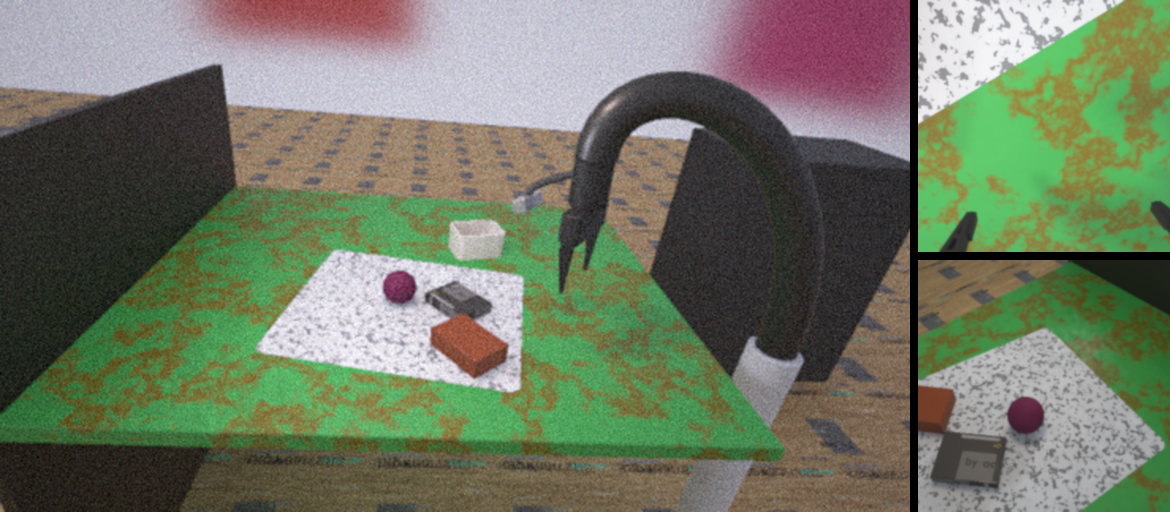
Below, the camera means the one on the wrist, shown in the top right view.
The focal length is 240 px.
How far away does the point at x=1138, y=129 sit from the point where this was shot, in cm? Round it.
25 centimeters.

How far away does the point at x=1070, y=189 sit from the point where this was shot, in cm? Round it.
27 centimeters.

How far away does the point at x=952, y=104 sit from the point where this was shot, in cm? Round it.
23 centimeters.

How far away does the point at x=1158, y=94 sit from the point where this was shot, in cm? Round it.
24 centimeters.

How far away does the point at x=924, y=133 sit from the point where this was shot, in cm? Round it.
24 centimeters.

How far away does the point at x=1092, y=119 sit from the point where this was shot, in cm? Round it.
24 centimeters.

